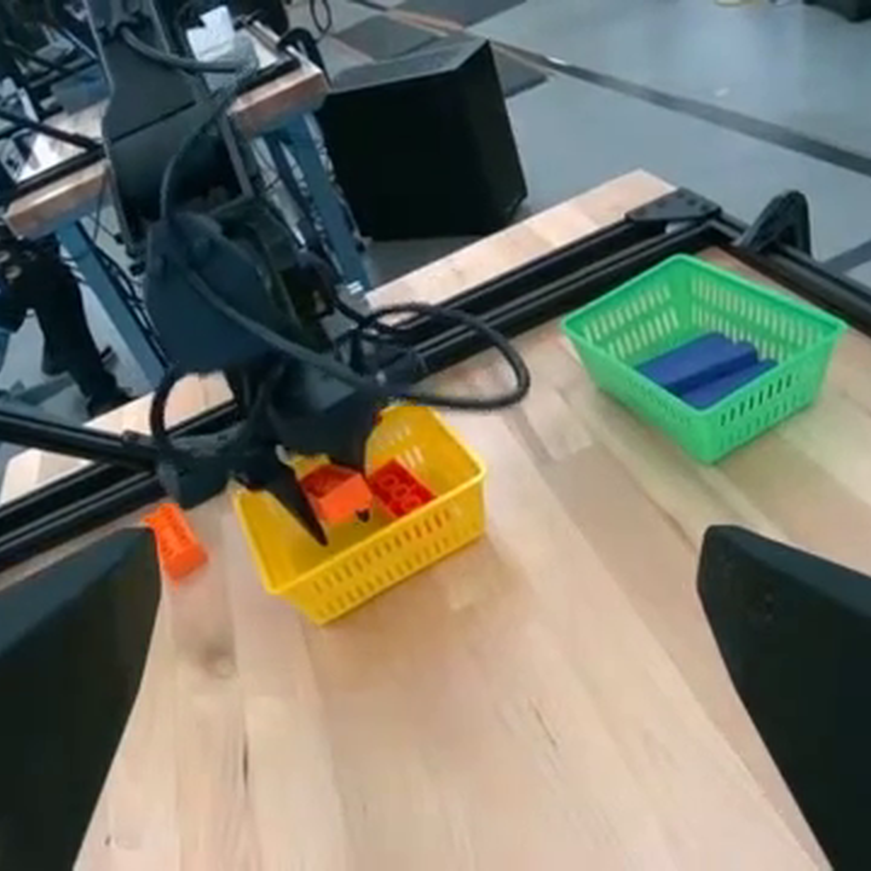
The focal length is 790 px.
If pixel rows were numbered from the bottom of the photo upward, which of the purple-blue block near [707, 359] or the orange block near [182, 555] would sit on a higher-numbered row?

the purple-blue block

Mirror this picture across its vertical midline: is the orange block near [182, 555] now left or right of centre?

right

Cropping steadily from the left border, which object starts losing pixels first: the purple-blue block near [707, 359] or the orange block near [182, 555]?

the orange block

